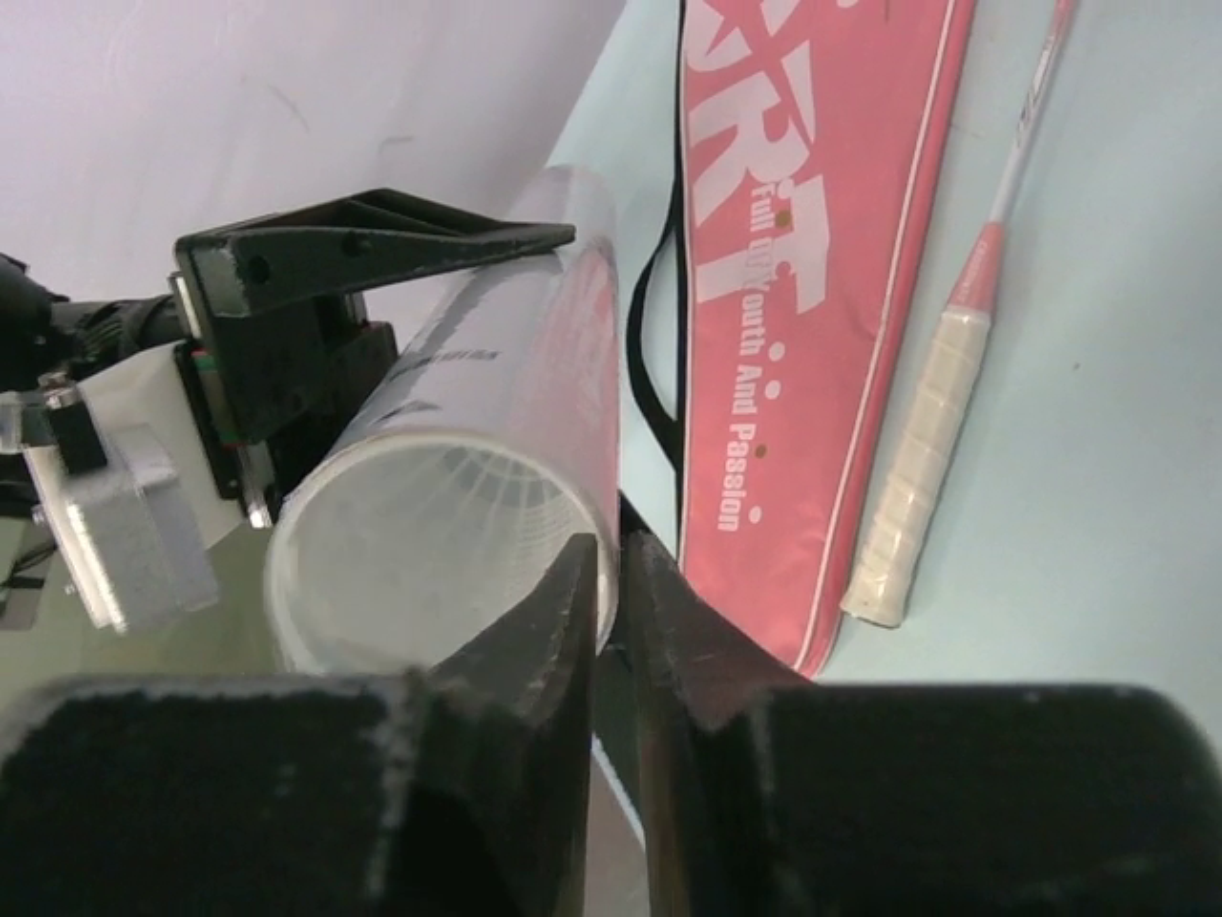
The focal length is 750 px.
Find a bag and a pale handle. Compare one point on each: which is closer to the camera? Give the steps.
Bag: at (816, 104), depth ≈ 45.6 cm
Pale handle: at (875, 597), depth ≈ 37.6 cm
Compare the depths: 37.6 < 45.6
Closer to the camera: pale handle
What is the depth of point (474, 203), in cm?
76.6
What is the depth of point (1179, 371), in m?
0.313
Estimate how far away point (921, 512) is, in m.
0.371
